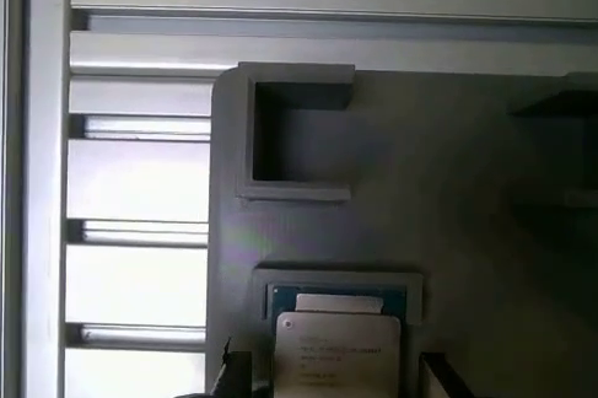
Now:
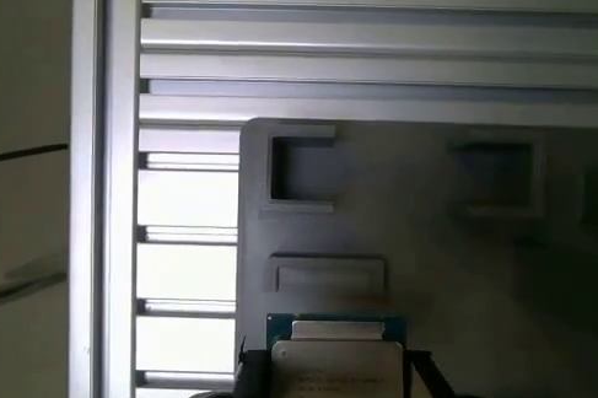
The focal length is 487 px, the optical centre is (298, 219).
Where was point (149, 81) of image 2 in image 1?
[85, 13]
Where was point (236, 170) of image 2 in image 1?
[207, 141]
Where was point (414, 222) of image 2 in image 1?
[464, 218]
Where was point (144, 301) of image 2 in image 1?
[79, 326]
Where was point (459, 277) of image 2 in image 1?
[528, 297]
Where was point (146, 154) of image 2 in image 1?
[81, 117]
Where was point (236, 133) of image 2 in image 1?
[208, 87]
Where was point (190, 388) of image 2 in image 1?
out of view
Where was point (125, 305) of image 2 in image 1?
[51, 332]
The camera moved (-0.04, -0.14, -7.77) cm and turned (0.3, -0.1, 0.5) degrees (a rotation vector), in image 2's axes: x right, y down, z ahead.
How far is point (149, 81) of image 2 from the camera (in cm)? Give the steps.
Same point in image 1: (85, 13)
Lens distortion: small
Corrected for the turn = (85, 13) rotated by (-0.3, 0.1, -0.5) degrees = (85, 18)
Disparity in x = 85 - 149 = -64 px
Pixels from centre = 85 - 298 = -213 px
Depth = (focal length * move right - pixels from centre * move ahead) / disparity = (487 * (-0.04) - (-213) * (-7.77)) / (-64) = (-19.48 - 1655.01) / (-64) = -1674.49 / (-64) = 26.2 cm
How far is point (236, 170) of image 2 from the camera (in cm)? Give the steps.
Same point in image 1: (207, 141)
Lens distortion: small
Corrected for the turn = (207, 141) rotated by (-0.3, 0.1, -0.5) degrees = (207, 144)
Disparity in x = 207 - 236 = -29 px
Pixels from centre = 207 - 298 = -91 px
Depth = (focal length * move right - pixels from centre * move ahead) / disparity = (487 * (-0.04) - (-91) * (-7.77)) / (-29) = (-19.48 - 707.07) / (-29) = -726.55 / (-29) = 25.1 cm
